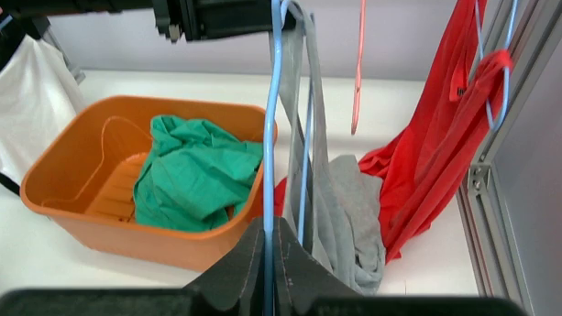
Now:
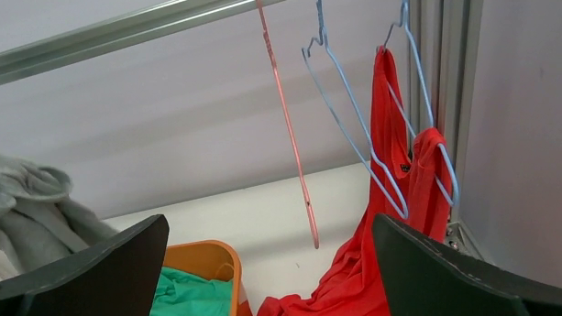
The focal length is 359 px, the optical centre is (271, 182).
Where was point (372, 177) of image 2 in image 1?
[424, 92]
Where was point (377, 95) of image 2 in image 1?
[460, 8]
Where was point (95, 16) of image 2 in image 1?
out of view
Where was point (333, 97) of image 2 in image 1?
[414, 2]
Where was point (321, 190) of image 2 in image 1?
[372, 98]
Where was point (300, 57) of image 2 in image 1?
out of view
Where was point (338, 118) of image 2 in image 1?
[411, 28]
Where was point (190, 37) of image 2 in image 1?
out of view
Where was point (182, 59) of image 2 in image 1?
out of view
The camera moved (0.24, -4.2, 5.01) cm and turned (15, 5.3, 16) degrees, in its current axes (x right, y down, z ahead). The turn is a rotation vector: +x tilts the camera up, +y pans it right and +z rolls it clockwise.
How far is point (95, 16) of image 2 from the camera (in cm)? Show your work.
In image 1: out of view, so can't triangulate
Depth ~ 70.1 cm
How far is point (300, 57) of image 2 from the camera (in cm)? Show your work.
In image 1: out of view, so can't triangulate
Depth ~ 78.2 cm
